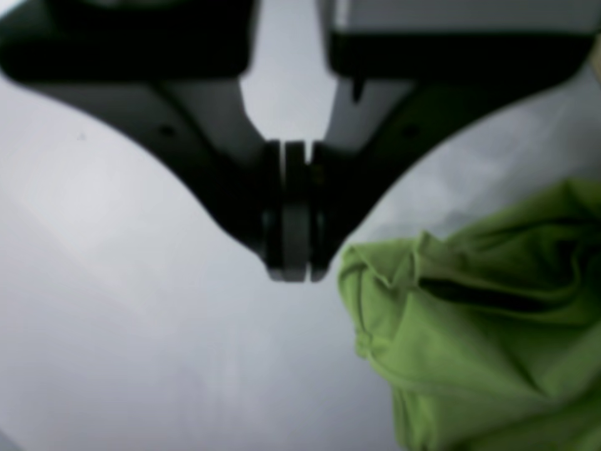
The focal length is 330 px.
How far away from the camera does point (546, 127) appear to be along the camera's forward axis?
0.206 meters

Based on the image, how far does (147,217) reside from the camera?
24.1 centimetres

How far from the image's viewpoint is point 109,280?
0.258 meters

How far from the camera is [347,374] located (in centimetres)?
27.6

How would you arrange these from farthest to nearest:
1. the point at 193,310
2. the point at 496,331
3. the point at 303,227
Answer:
1. the point at 193,310
2. the point at 496,331
3. the point at 303,227

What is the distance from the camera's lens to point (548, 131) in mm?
207

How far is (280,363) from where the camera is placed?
276 millimetres

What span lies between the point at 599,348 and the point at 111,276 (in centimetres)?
31.3

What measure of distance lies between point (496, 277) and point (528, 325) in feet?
0.098

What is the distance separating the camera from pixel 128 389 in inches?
11.46

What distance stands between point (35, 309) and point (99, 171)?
137mm

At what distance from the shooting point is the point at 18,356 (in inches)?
11.26

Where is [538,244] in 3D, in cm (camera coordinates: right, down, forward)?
(14.0, 1.1, 20.5)

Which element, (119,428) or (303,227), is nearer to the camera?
(303,227)

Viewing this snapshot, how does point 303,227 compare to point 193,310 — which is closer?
point 303,227

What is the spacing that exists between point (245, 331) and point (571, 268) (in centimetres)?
22.1

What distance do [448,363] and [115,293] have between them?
240 mm

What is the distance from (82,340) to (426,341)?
0.268 m

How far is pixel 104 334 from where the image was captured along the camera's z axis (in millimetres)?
275

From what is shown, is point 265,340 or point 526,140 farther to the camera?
point 265,340

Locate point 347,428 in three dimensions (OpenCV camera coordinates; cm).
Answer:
(4.0, 17.5, 29.4)

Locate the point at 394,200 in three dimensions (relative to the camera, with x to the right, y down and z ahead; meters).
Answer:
(0.063, -0.016, 0.225)

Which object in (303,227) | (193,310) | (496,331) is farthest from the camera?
(193,310)
